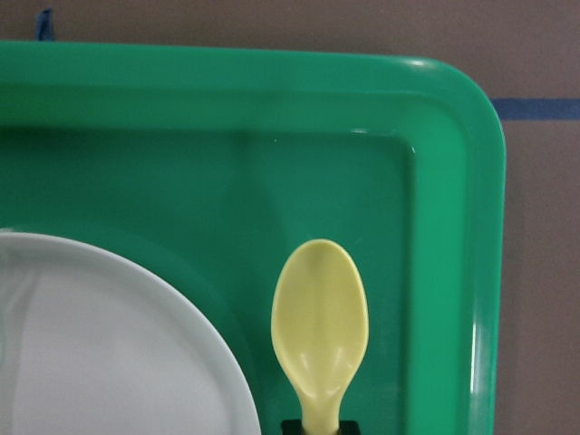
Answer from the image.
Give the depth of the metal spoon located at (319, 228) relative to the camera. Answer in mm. Not visible
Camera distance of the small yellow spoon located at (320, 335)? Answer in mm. 146 millimetres
